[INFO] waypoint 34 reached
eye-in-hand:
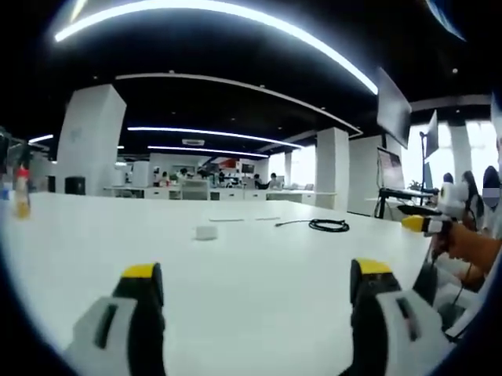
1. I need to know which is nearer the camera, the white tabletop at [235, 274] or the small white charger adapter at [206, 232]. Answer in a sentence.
It's the white tabletop.
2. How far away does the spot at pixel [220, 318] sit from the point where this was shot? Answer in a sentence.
The spot at pixel [220, 318] sits about 5.2 in away.
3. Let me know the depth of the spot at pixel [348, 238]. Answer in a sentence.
It's 16.2 in away.
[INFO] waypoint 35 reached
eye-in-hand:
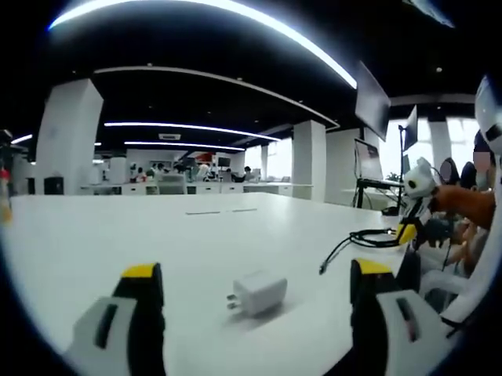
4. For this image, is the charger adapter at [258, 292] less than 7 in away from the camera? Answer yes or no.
Yes
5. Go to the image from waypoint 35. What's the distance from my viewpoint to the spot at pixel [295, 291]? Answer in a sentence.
I'd say 6.9 in.
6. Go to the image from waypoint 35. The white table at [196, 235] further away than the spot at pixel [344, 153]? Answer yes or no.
No
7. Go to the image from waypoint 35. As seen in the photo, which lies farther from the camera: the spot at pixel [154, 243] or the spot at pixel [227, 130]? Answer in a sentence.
The spot at pixel [227, 130] is further.
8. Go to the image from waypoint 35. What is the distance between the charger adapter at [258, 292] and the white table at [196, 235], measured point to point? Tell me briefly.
Estimated: 10.9 in.
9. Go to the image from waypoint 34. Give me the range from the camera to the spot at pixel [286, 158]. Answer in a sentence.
It's about 237.5 in away.
